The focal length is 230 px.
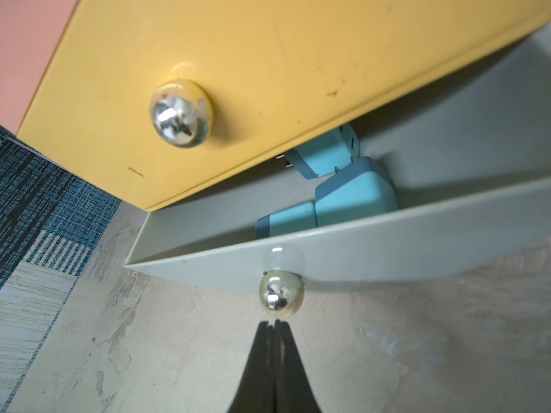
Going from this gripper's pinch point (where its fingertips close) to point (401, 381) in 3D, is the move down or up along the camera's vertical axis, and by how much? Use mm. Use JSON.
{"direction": "down", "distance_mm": 35}

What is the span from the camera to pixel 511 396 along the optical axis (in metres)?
0.099

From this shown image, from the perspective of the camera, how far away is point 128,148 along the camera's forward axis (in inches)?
4.05

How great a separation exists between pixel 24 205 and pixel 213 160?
2.256 ft

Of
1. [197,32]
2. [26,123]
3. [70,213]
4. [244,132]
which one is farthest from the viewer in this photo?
[70,213]

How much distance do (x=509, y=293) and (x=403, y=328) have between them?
2.02 inches

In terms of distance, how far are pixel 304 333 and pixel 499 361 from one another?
100 millimetres

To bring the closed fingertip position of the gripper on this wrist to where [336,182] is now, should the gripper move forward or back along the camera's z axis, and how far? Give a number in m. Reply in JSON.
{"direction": "forward", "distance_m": 0.034}

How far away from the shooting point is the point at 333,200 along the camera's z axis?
5.00 inches

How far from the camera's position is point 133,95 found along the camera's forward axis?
0.079 meters

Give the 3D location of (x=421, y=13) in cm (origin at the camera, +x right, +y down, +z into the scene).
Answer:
(3.1, -3.9, 5.0)

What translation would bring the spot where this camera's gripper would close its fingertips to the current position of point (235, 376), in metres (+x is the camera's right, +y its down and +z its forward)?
(-0.031, 0.072, 0.085)

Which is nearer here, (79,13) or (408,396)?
(79,13)

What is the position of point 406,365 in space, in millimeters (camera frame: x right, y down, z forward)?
(69, 78, 124)

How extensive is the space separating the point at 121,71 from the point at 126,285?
0.381m

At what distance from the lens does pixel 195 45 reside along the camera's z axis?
62 mm

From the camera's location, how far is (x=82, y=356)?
347 mm

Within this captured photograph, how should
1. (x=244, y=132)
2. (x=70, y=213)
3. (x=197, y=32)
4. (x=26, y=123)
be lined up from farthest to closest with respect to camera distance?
(x=70, y=213) > (x=26, y=123) > (x=244, y=132) > (x=197, y=32)

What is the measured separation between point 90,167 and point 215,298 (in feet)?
0.519

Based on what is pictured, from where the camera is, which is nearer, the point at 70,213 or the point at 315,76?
the point at 315,76

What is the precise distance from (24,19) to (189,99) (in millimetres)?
59

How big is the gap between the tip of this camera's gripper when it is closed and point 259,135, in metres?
0.074

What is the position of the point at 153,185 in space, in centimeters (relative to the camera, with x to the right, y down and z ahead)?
(-6.5, -1.1, 12.3)

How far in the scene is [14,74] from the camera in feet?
0.284

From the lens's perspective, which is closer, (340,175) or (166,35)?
(166,35)

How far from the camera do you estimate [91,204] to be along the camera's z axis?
615 millimetres

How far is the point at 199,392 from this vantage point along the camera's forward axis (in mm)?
194
